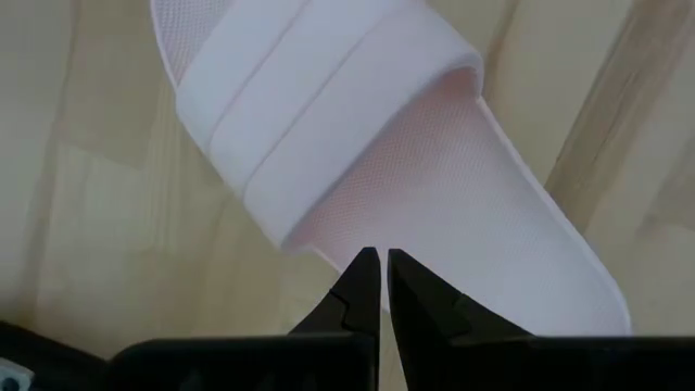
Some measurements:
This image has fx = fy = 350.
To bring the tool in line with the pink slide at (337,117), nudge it left.
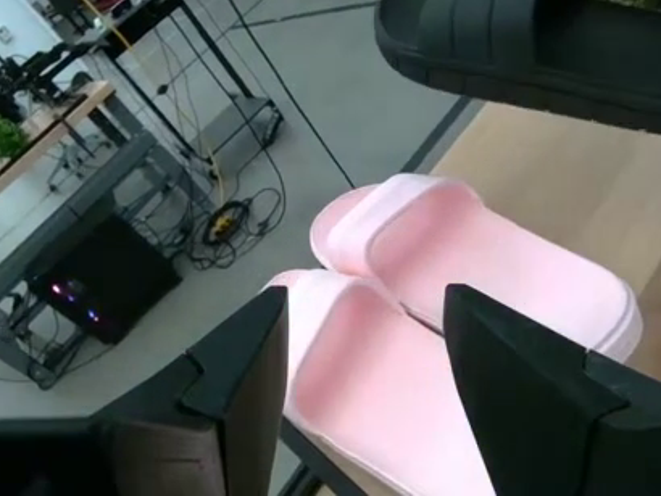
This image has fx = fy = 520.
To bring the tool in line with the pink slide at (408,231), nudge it right.
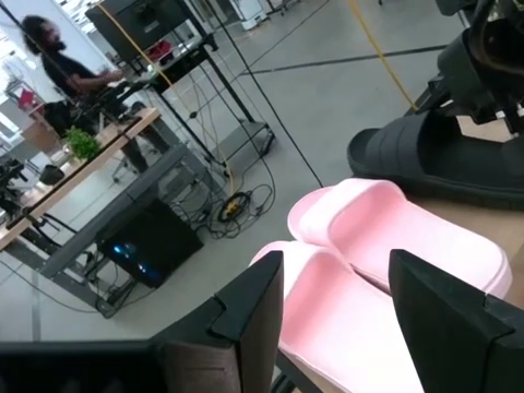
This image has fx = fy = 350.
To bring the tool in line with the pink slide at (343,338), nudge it right.
